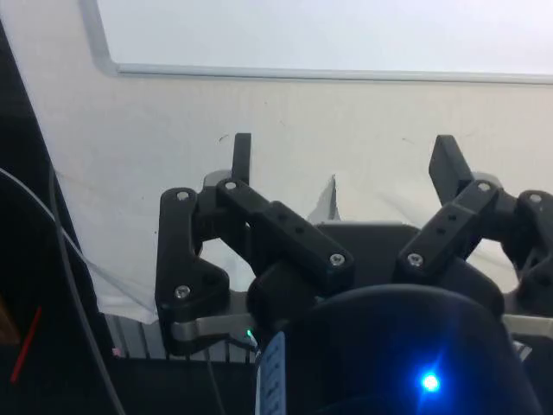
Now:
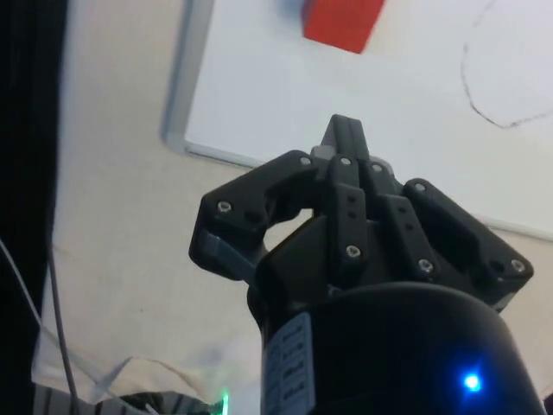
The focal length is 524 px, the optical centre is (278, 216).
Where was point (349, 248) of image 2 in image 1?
moved
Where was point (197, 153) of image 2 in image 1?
[130, 73]
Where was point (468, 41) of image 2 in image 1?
out of view
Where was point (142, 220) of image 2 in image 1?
[116, 147]
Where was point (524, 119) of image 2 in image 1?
out of view
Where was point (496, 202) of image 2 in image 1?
[427, 58]
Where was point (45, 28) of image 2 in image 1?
out of view
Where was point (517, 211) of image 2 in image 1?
[454, 63]
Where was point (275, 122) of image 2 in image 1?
[180, 26]
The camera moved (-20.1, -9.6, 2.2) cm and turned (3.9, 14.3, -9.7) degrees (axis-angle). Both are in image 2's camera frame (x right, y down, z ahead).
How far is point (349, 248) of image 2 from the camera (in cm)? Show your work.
In image 1: it moved, so can't triangulate
Depth ≈ 14.2 cm
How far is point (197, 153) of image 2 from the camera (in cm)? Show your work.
In image 1: (130, 73)
Lens distortion: small
With the camera's turn undone = (130, 73) rotated by (-3.9, -14.3, 9.7) degrees = (7, 62)
Disparity in x = 7 − 197 = -190 px
Pixels from centre = 7 − 278 = -271 px
Depth = (focal length × move right − pixels from centre × move ahead) ÷ disparity = (524 × (-20.1) − (-271) × 2.2) ÷ (-190) = (-10532.4 − (-596.2)) ÷ (-190) = -9936.2 ÷ (-190) = 52.3 cm
